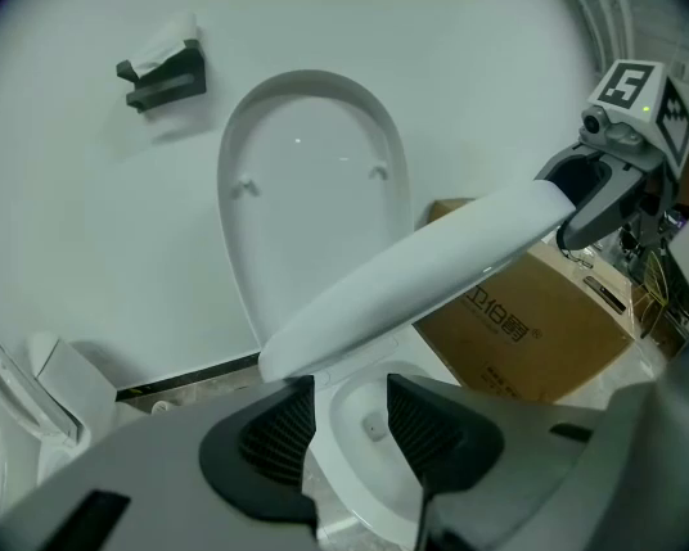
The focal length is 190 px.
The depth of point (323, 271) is 413 mm.
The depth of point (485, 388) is 650 mm.
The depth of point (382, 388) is 533 mm.
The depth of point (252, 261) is 333 mm.
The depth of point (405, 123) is 509 mm.
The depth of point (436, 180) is 678 mm.
